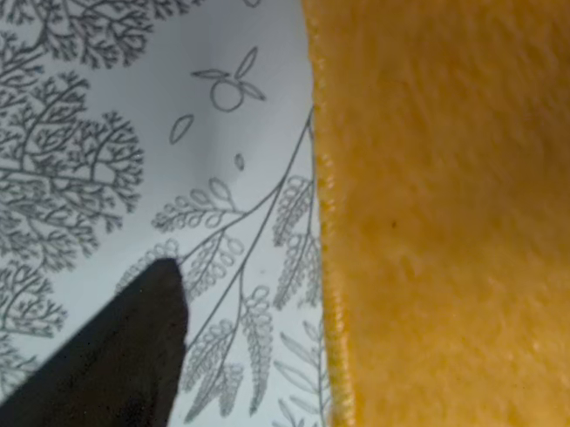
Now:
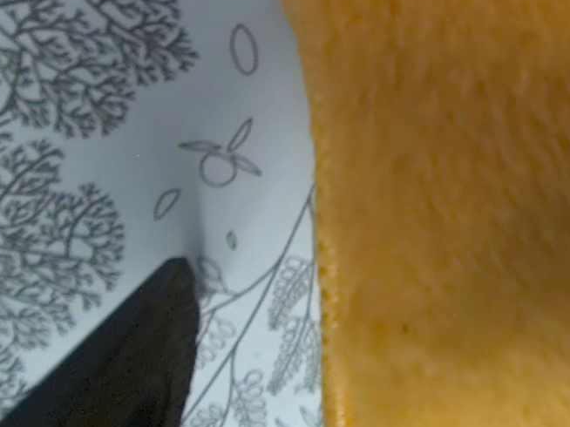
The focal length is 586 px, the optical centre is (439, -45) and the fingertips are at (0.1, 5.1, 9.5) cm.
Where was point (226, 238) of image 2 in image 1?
[234, 160]
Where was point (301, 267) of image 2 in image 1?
[303, 186]
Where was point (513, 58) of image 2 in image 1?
out of view
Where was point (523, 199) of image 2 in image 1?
[495, 102]
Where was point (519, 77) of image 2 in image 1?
out of view
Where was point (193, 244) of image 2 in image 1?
[204, 167]
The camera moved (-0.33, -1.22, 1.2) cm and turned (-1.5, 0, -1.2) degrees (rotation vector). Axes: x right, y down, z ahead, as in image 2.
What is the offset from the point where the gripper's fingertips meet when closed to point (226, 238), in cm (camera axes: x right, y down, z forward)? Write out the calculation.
Same point in image 1: (234, 160)
Lens distortion: small
Without the rotation = (234, 160) rotated by (1.5, 0, 1.2) degrees = (232, 139)
Disparity in y = 139 - 238 = -99 px
Pixels from centre = 139 - (-45) = 184 px
Depth = (focal length * move down - pixels from centre * move ahead) / disparity = (586 * (-1.22) - 184 * 1.2) / (-99) = (-714.92 - 220.8) / (-99) = -935.72 / (-99) = 9.5 cm
Right of the camera: about -3.4 cm
Down from the camera: about 4.3 cm
Offset = (right, down, depth) - fingertips = (-3.4, 4.3, 9.5) - (0.1, 5.1, 9.5) = (-3.5, -0.8, 0.0) cm
Between the fingers? maybe
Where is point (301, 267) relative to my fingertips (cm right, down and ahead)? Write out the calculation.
Same point in image 1: (303, 186)
Lens distortion: small
Without the rotation = (303, 186) rotated by (1.5, 0, 1.2) degrees = (300, 166)
Disparity in y = 166 - 267 = -101 px
Pixels from centre = 166 - (-45) = 211 px
Depth = (focal length * move down - pixels from centre * move ahead) / disparity = (586 * (-1.22) - 211 * 1.2) / (-101) = (-714.92 - 253.2) / (-101) = -968.12 / (-101) = 9.6 cm
Right of the camera: about -2.3 cm
Down from the camera: about 4.8 cm
Offset = (right, down, depth) - fingertips = (-2.3, 4.8, 9.6) - (0.1, 5.1, 9.5) = (-2.4, -0.3, 0.1) cm
Between the fingers? maybe
